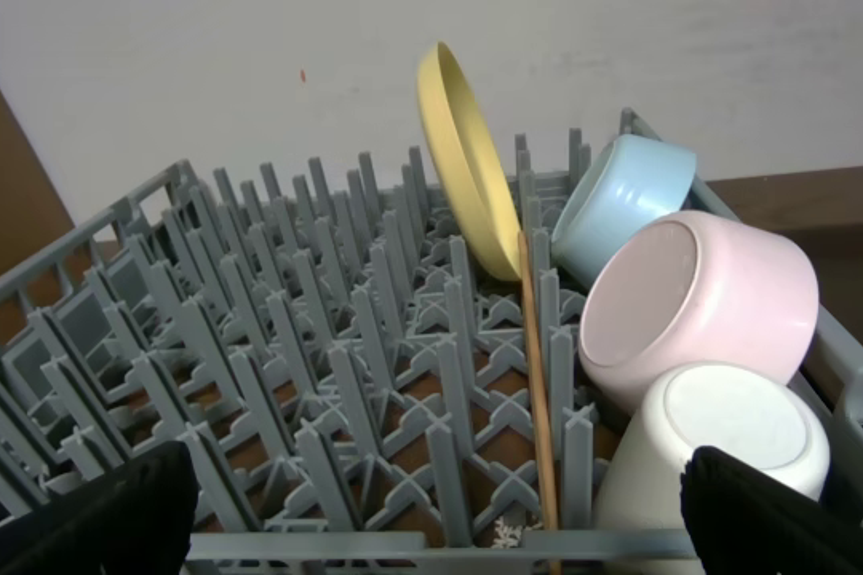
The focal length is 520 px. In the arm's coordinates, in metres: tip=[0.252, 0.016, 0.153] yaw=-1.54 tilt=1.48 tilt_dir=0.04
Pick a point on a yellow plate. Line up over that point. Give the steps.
Yellow plate: at (473, 205)
Going straight down, the gripper lands: below the image
Gap right in the image ≈ 0.015 m
Gap up in the image ≈ 0.231 m
Image right, in the arm's axes = (cos(yaw), sin(yaw)) = (cos(-1.54), sin(-1.54)) = (0.031, -1.000)
Image up, in the arm's axes = (-sin(yaw), cos(yaw)) = (1.000, 0.031)
Move = gap right · image right + gap up · image up = 0.015 · (0.031, -1.000) + 0.231 · (1.000, 0.031) = (0.231, -0.008) m
Target = tip + move = (0.252, 0.016) + (0.231, -0.008) = (0.483, 0.008) m
Distance to move = √(0.231² + (-0.008)²) = 0.231 m
Already lined up (within 0.02 m)? 0.231 ≥ 0.02, so no
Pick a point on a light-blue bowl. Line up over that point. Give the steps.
Light-blue bowl: at (633, 186)
Going straight down, the gripper lands: below the image
Gap right in the image ≈ 0.113 m
Gap up in the image ≈ 0.240 m
Image right, in the arm's axes = (cos(yaw), sin(yaw)) = (cos(-1.54), sin(-1.54)) = (0.031, -1.000)
Image up, in the arm's axes = (-sin(yaw), cos(yaw)) = (1.000, 0.031)
Move = gap right · image right + gap up · image up = 0.113 · (0.031, -1.000) + 0.240 · (1.000, 0.031) = (0.244, -0.106) m
Target = tip + move = (0.252, 0.016) + (0.244, -0.106) = (0.496, -0.090) m
Distance to move = √(0.244² + (-0.106)²) = 0.266 m
Already lined up (within 0.02 m)? 0.266 ≥ 0.02, so no
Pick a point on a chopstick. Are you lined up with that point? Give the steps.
Chopstick: at (534, 352)
Going straight down, the gripper lands: below the image
Gap right in the image ≈ 0.040 m
Gap up in the image ≈ 0.168 m
Image right, in the arm's axes = (cos(yaw), sin(yaw)) = (cos(-1.54), sin(-1.54)) = (0.031, -1.000)
Image up, in the arm's axes = (-sin(yaw), cos(yaw)) = (1.000, 0.031)
Move = gap right · image right + gap up · image up = 0.040 · (0.031, -1.000) + 0.168 · (1.000, 0.031) = (0.169, -0.035) m
Target = tip + move = (0.252, 0.016) + (0.169, -0.035) = (0.421, -0.019) m
Distance to move = √(0.169² + (-0.035)²) = 0.173 m
Lined up (within 0.02 m)? 0.173 ≥ 0.02, so no
